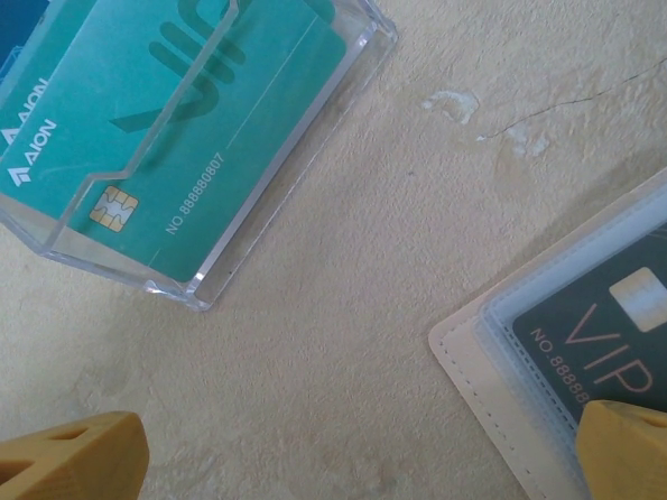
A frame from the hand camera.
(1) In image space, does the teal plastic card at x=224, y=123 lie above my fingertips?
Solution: Yes.
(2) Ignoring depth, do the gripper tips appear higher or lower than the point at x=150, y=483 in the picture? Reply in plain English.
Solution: The gripper tips are higher in the picture.
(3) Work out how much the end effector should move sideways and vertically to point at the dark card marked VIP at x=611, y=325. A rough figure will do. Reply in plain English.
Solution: Shift it 0.06 meters to the right and 0.02 meters up.
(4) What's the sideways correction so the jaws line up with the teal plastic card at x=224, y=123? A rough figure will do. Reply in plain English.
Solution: Roughly 0.04 meters to the left for the teal plastic card at x=224, y=123.
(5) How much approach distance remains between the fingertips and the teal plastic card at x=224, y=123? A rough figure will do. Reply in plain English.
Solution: Looks like 0.06 meters.
